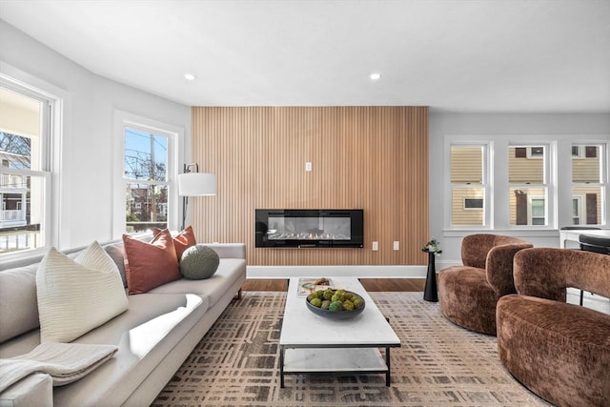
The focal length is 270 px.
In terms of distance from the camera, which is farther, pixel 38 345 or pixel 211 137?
pixel 211 137

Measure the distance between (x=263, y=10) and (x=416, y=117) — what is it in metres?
2.69

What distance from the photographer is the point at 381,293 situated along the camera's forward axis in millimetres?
3119

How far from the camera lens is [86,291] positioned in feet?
4.40

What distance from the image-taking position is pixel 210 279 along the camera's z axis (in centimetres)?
224

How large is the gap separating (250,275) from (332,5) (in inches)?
126

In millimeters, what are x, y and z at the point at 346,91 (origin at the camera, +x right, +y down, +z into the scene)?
(503, -1366, 3230)

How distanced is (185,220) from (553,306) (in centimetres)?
388

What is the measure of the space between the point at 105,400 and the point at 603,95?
5533 mm

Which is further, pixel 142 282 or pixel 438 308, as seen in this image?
pixel 438 308

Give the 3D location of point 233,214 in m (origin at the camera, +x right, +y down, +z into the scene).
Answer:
(-1.02, 0.16, 3.81)

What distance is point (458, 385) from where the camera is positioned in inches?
61.7

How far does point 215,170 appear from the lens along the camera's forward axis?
3.81 meters

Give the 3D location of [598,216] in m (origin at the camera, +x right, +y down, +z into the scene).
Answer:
(4.61, 0.21, 4.19)

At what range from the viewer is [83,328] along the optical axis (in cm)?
128

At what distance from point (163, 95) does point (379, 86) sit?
2.70 m

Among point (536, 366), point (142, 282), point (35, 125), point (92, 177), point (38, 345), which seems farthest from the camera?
point (92, 177)

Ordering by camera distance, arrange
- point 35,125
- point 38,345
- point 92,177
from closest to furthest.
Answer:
point 38,345, point 35,125, point 92,177

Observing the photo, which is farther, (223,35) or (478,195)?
(478,195)

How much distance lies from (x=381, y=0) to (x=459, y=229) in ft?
11.3

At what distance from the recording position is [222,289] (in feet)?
7.04

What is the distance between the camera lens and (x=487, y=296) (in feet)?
6.95

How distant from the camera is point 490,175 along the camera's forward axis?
412 centimetres
